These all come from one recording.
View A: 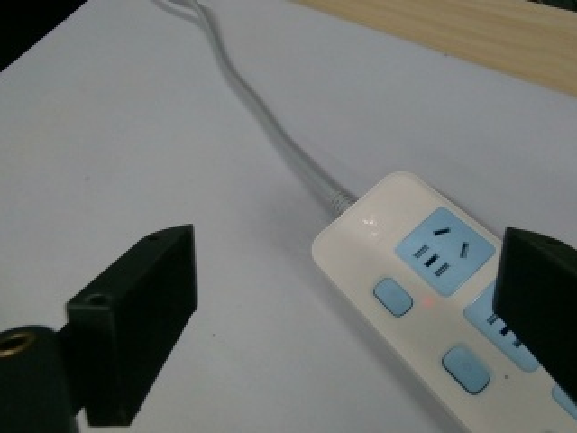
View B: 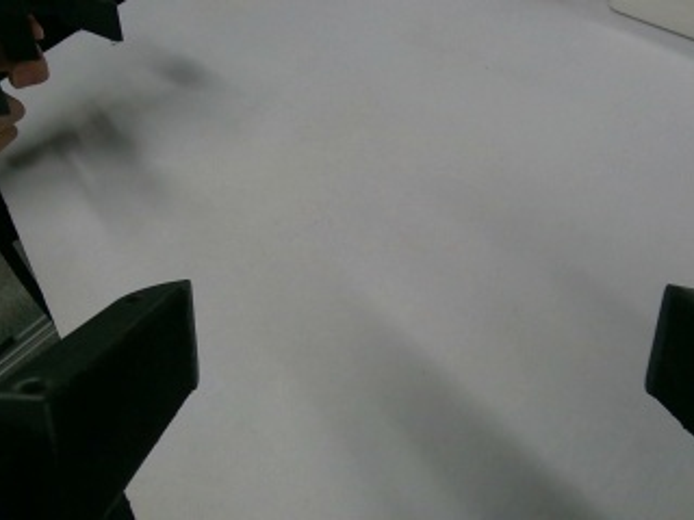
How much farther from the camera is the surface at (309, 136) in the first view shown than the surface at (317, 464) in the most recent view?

0.107 m

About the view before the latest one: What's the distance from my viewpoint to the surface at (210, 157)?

approx. 0.291 m

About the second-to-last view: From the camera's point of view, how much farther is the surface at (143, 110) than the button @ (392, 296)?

approx. 0.160 m

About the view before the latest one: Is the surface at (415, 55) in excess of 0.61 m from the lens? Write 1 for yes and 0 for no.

0

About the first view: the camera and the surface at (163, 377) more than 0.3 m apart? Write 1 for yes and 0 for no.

0

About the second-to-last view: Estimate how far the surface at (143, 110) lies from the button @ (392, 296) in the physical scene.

approx. 0.266 m

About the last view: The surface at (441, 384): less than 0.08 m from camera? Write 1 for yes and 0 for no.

0

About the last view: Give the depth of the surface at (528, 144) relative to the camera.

approx. 0.212 m

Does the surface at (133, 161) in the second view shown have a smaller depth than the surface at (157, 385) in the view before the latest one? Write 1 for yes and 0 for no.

0

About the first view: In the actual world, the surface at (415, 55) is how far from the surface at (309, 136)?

approx. 0.099 m

